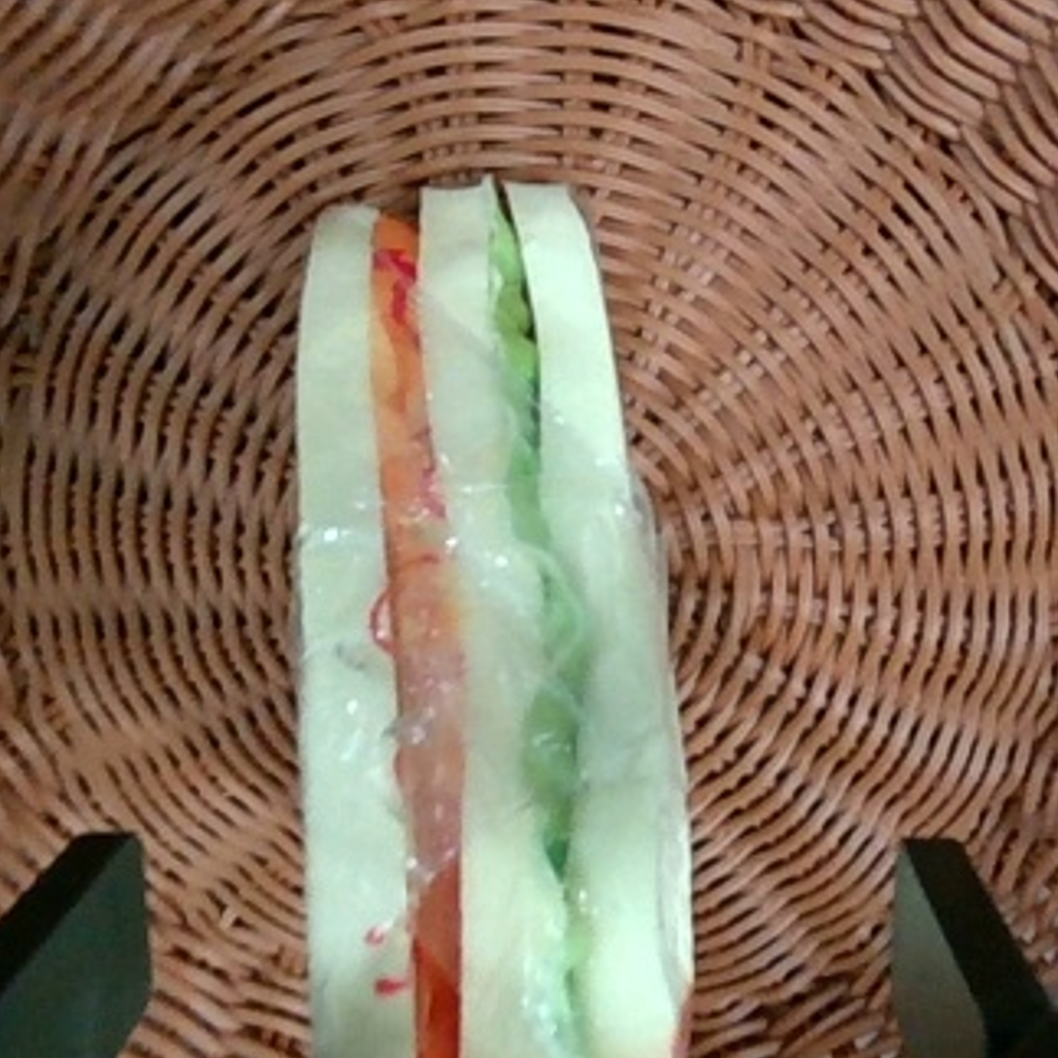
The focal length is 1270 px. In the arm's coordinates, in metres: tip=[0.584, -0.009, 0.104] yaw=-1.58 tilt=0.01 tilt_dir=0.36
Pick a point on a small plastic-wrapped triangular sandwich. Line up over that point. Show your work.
Small plastic-wrapped triangular sandwich: pixel (489, 732)
Where the gripper would land: (530, 856)
Error right in the image ≈ -0.005 m
Error up in the image ≈ 0.017 m
Image right, in the arm's axes = (cos(yaw), sin(yaw)) = (cos(-1.58), sin(-1.58)) = (-0.009, -1.000)
Image up, in the arm's axes = (-sin(yaw), cos(yaw)) = (1.000, -0.009)
Move = error right · image right + error up · image up = -0.005 · (-0.009, -1.000) + 0.017 · (1.000, -0.009) = (0.017, 0.005) m
Target = tip + move = (0.584, -0.009) + (0.017, 0.005) = (0.601, -0.004) m
Length of the move = √(0.017² + 0.005²) = 0.018 m
Lined up already (within 0.02 m)? 0.018 < 0.02, so yes
